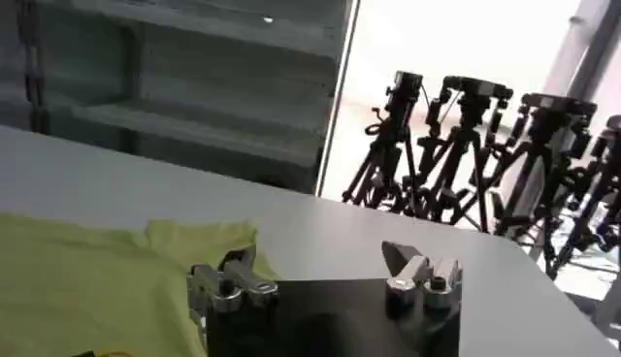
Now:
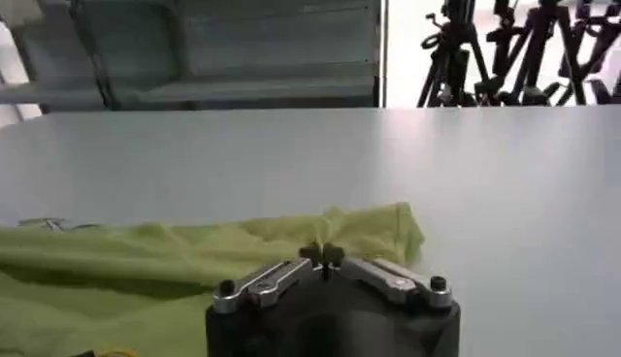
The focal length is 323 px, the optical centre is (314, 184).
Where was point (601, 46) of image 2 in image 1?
[500, 167]
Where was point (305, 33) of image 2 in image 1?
[263, 91]
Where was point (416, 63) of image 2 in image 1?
[358, 144]
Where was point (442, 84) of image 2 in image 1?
[377, 168]
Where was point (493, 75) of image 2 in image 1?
[419, 171]
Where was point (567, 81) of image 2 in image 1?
[474, 189]
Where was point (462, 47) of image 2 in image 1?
[397, 145]
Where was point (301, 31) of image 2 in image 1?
[260, 89]
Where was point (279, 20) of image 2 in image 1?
[241, 74]
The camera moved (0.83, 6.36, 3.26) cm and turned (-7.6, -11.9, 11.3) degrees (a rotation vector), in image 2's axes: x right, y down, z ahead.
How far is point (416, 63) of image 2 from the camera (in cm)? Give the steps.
Same point in image 1: (358, 144)
Lens distortion: small
Corrected for the turn = (358, 144) rotated by (7.6, 11.9, -11.3) degrees = (417, 81)
Shift in y = 81 - 63 = 18 px
Pixels from centre = 81 - 184 = -103 px
Depth = (focal length · move down - pixels from centre · move ahead) / shift = (323 · 6.36 - (-103) · 3.26) / 18 = (2054.28 - (-335.78)) / 18 = 2390.06 / 18 = 132.8 cm
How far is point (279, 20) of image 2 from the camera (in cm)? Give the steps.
Same point in image 1: (241, 74)
Lens distortion: small
Corrected for the turn = (241, 74) rotated by (7.6, 11.9, -11.3) degrees = (282, 39)
Shift in y = 39 - 20 = 19 px
Pixels from centre = 39 - 184 = -145 px
Depth = (focal length · move down - pixels from centre · move ahead) / shift = (323 · 6.36 - (-145) · 3.26) / 19 = (2054.28 - (-472.7)) / 19 = 2526.98 / 19 = 133.0 cm
